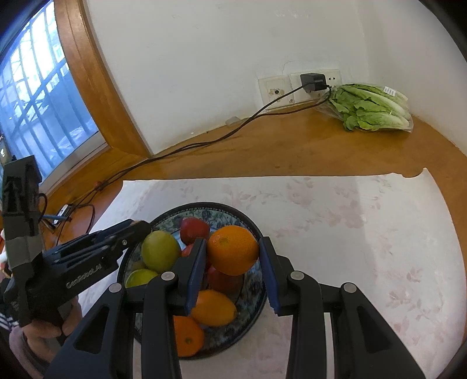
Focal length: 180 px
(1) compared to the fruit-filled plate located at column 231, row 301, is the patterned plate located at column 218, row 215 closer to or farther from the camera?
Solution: Farther
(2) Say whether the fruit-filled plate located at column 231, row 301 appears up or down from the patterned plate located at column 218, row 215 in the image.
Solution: Down
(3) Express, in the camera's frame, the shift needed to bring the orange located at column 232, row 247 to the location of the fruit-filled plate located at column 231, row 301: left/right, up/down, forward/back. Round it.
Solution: Left 0 inches / down 2 inches / forward 0 inches
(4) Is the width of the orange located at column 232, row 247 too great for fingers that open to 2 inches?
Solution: No
